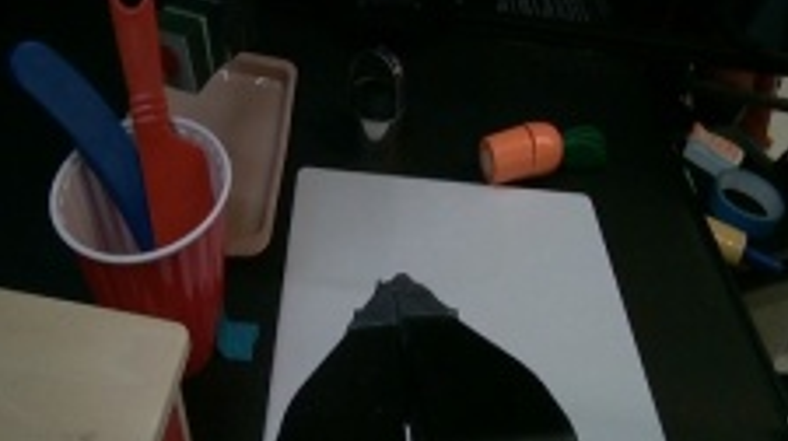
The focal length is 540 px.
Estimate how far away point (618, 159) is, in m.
0.543
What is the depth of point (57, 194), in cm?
30.4
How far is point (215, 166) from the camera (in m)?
0.351
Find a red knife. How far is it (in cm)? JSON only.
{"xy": [138, 68], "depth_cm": 30.8}
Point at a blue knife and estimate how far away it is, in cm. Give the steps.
Location: (75, 120)
Edges: (79, 150), (121, 119)
Apparent size = sqrt((121 - 79)**2 + (150 - 119)**2) = 52 px
Physical size ~ 2.9 cm
Depth = focal length * physical size / apparent size = 540 * 2.9 / 52 = 30.1 cm
